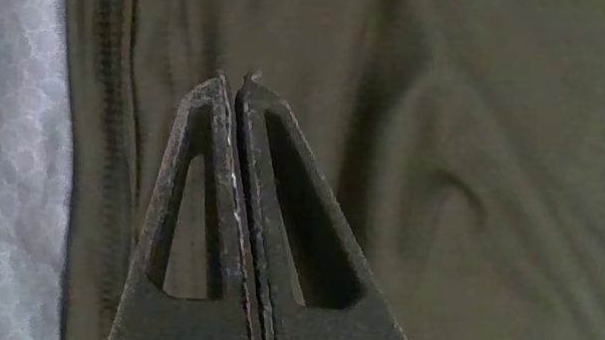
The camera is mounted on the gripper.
pixel [438, 107] camera distance = 0.222m
closest between pixel [28, 21] and pixel [341, 97] = pixel [28, 21]
pixel [28, 21] ↔ pixel [293, 78] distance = 0.080m
pixel [466, 66] ↔ pixel [488, 196] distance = 0.046m
